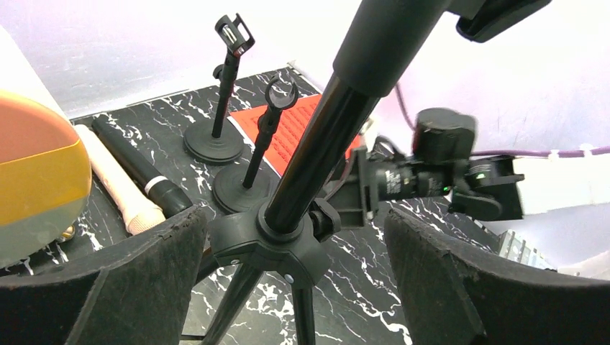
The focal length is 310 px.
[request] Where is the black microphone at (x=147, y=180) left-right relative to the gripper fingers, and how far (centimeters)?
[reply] left by 22.0 cm
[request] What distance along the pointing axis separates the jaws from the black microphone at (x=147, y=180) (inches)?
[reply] 7.9 in
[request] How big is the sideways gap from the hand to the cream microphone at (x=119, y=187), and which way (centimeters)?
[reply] left by 25.0 cm
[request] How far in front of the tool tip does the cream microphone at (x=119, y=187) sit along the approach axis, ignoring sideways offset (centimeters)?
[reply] 18.2 cm
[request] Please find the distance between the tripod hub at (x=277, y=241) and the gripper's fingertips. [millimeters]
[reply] 22 mm
